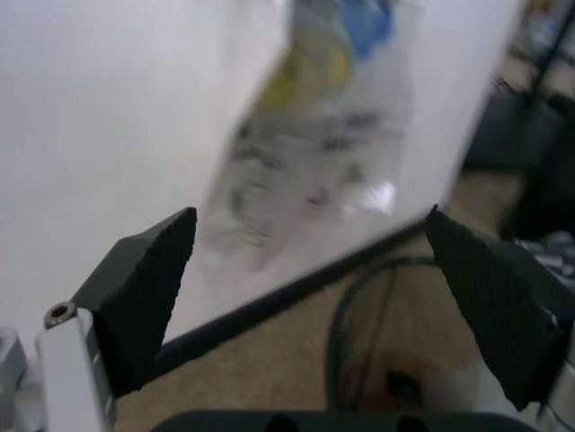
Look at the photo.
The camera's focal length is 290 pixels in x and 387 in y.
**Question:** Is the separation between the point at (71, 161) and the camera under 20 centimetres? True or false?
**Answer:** false

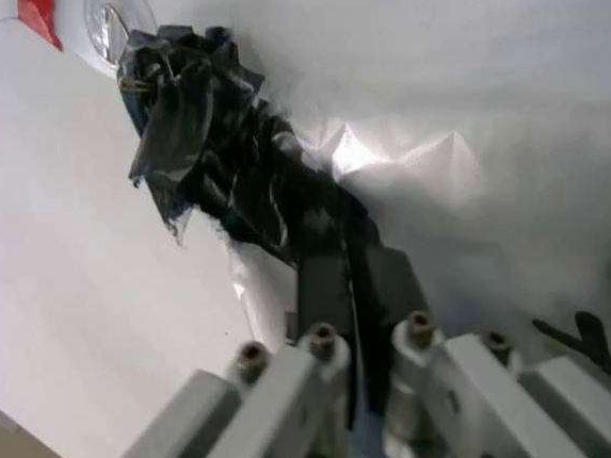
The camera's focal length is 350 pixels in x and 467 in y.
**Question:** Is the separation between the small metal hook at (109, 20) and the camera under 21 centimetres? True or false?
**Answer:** true

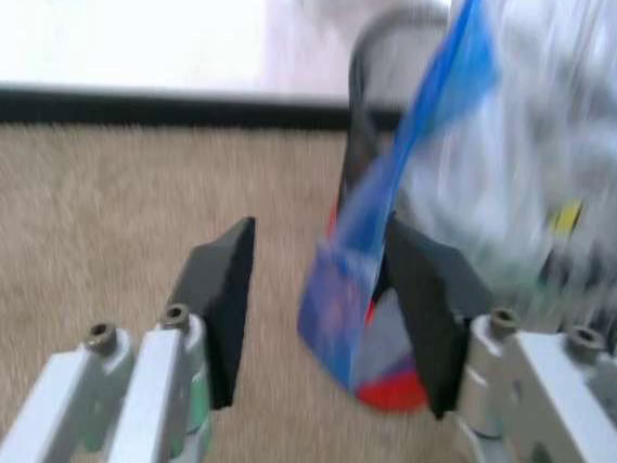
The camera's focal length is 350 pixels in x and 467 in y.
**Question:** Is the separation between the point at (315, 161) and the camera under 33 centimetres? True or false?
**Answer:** false

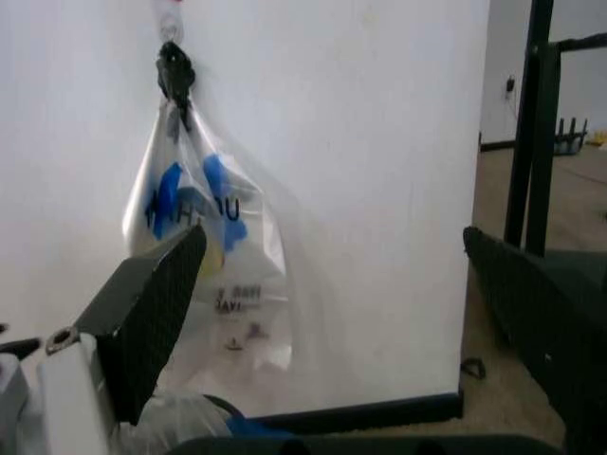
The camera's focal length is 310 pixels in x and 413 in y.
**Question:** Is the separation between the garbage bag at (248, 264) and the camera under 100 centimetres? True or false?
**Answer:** true

